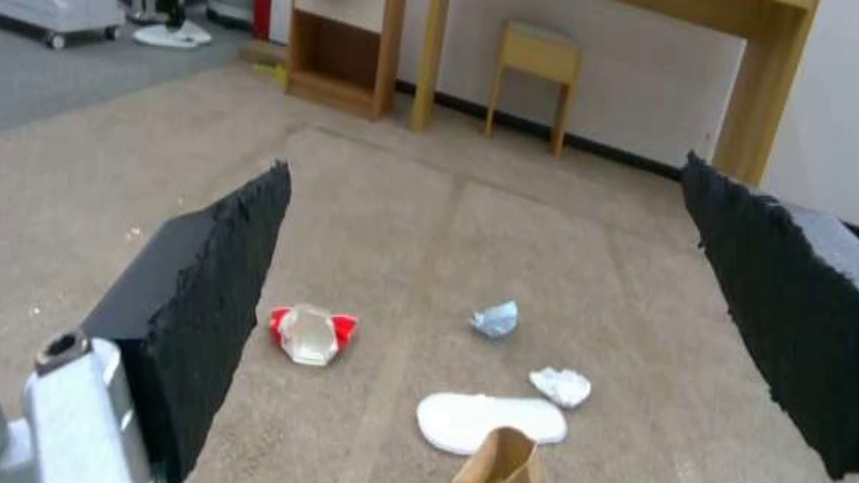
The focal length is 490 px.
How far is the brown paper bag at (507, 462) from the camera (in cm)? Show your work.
Real size ~ 11.2 cm
Opposite edges: (465, 462), (540, 462)
Size in the image = 540 - 465 = 75 px
Distance from the camera = focal length * real size / size in the image = 490 * 11.2 / 75 = 73.2 cm
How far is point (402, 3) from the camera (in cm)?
213.9
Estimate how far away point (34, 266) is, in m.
0.907
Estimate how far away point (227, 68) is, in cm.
218.3
